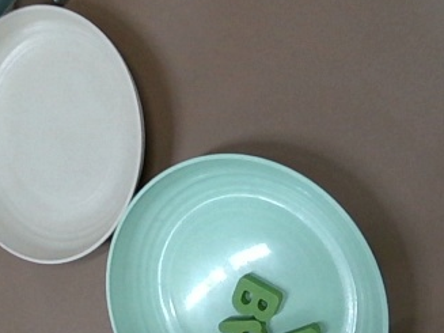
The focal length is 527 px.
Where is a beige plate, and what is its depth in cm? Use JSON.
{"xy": [43, 130], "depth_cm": 42.9}
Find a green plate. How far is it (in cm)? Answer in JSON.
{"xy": [183, 246], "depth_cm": 37.7}
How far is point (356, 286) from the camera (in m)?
0.322
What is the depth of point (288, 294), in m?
0.348
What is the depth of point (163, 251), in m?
0.383
